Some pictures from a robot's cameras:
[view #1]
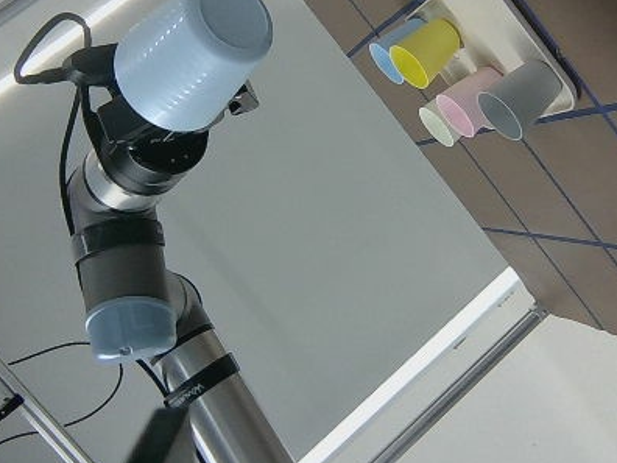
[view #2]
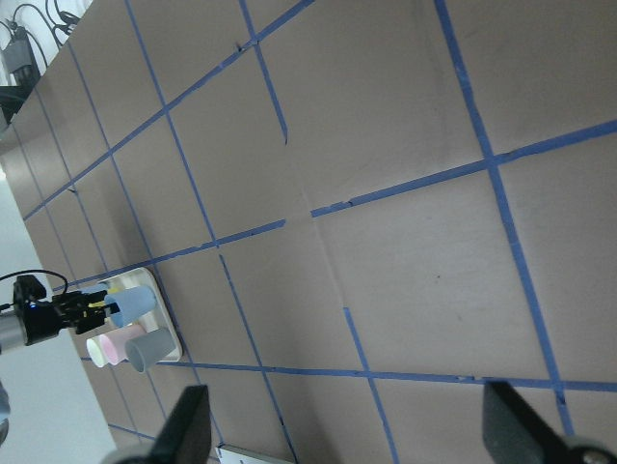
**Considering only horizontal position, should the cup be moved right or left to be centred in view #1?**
left

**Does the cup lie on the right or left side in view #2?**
left

